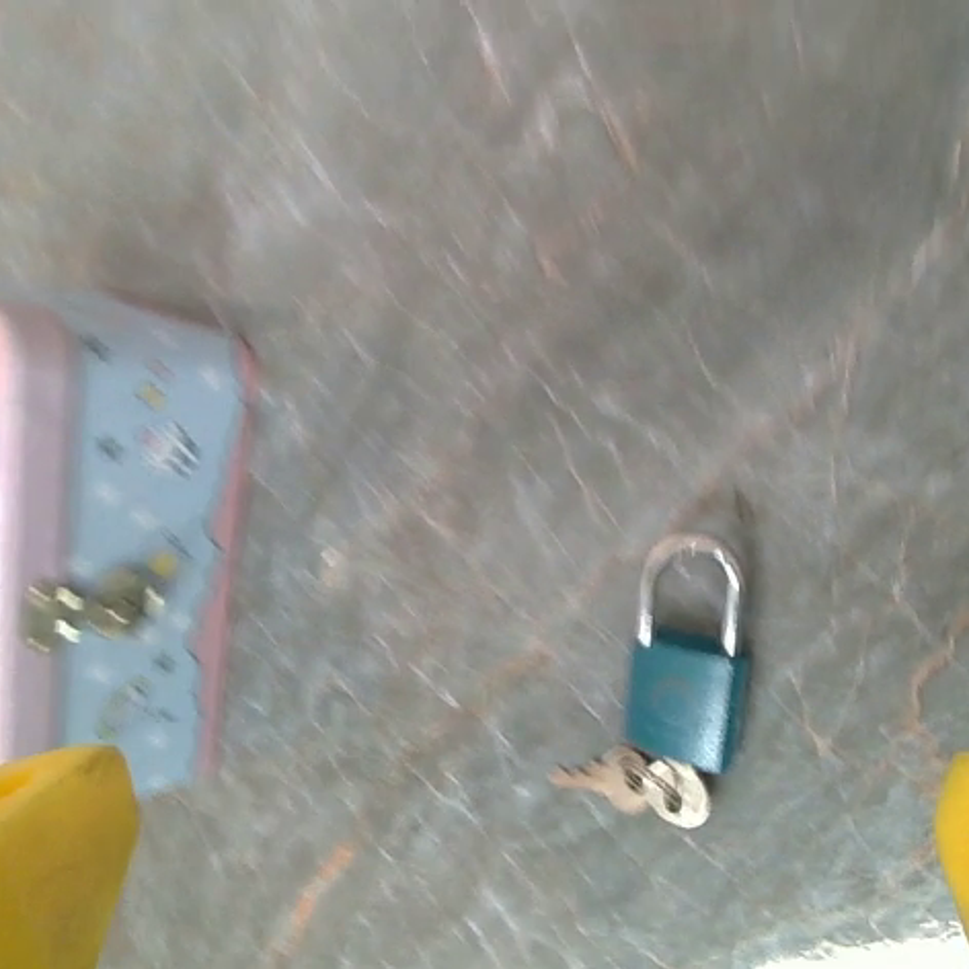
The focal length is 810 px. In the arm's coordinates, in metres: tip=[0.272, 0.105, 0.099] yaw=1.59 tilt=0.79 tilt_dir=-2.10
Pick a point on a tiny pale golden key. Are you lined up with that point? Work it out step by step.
Tiny pale golden key: at (629, 783)
Where the gripper would land if it went straight down: (814, 641)
Offset right in the picture ≈ -0.042 m
Offset up in the picture ≈ -0.040 m
Picture right, in the arm's axes = (cos(yaw), sin(yaw)) = (cos(1.59), sin(1.59)) = (-0.019, 1.000)
Picture up, in the arm's axes = (-sin(yaw), cos(yaw)) = (-1.000, -0.019)
Move = offset right × picture right + offset up × picture up = -0.042 × (-0.019, 1.000) + (-0.040) × (-1.000, -0.019) = (0.041, -0.041) m
Goal = tip + move = (0.272, 0.105) + (0.041, -0.041) = (0.313, 0.064) m
Distance to move = √(0.041² + (-0.041)²) = 0.058 m
Lined up (within 0.02 m)? 0.058 ≥ 0.02, so no
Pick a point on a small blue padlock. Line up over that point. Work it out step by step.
Small blue padlock: at (690, 701)
Where the gripper would land if it went straight down: (814, 641)
Offset right in the picture ≈ -0.021 m
Offset up in the picture ≈ -0.015 m
Picture right, in the arm's axes = (cos(yaw), sin(yaw)) = (cos(1.59), sin(1.59)) = (-0.019, 1.000)
Picture up, in the arm's axes = (-sin(yaw), cos(yaw)) = (-1.000, -0.019)
Move = offset right × picture right + offset up × picture up = -0.021 × (-0.019, 1.000) + (-0.015) × (-1.000, -0.019) = (0.015, -0.021) m
Goal = tip + move = (0.272, 0.105) + (0.015, -0.021) = (0.287, 0.084) m
Distance to move = √(0.015² + (-0.021)²) = 0.026 m
Lined up before the move (within 0.02 m)? 0.026 ≥ 0.02, so no
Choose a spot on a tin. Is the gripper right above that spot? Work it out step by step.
Tin: at (54, 567)
Where the gripper would land if it went straight down: (814, 641)
Offset right in the picture ≈ -0.198 m
Offset up in the picture ≈ 0.001 m
Picture right, in the arm's axes = (cos(yaw), sin(yaw)) = (cos(1.59), sin(1.59)) = (-0.019, 1.000)
Picture up, in the arm's axes = (-sin(yaw), cos(yaw)) = (-1.000, -0.019)
Move = offset right × picture right + offset up × picture up = -0.198 × (-0.019, 1.000) + 0.001 × (-1.000, -0.019) = (0.003, -0.198) m
Goal = tip + move = (0.272, 0.105) + (0.003, -0.198) = (0.275, -0.093) m
Distance to move = √(0.003² + (-0.198)²) = 0.198 m
Lined up (within 0.02 m)? 0.198 ≥ 0.02, so no
